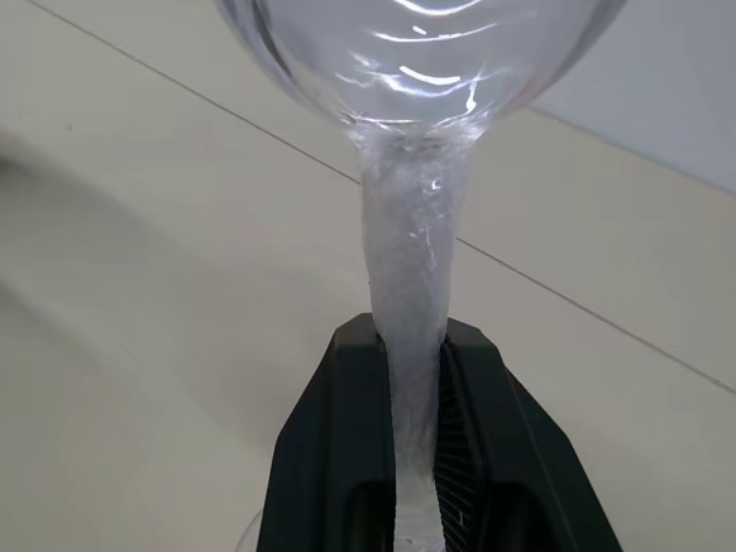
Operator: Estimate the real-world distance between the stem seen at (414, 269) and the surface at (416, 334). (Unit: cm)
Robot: 1.0 cm
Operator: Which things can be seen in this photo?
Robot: Clear rounded glass-like object with a whitish stem, black gripper jaws, pale surface with a thin dark line
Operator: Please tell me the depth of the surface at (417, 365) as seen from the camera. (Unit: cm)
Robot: 7.8 cm
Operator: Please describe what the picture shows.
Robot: Black gripper jaws close around the cloudy, whitish stem of a transparent rounded object, above a pale surface crossed by a thin dark line.
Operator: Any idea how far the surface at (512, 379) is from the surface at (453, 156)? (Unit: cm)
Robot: 3.5 cm
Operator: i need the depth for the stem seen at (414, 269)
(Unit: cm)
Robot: 7.7 cm
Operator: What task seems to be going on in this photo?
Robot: A gripper is holding a clear, glass-like object by its narrow stem.
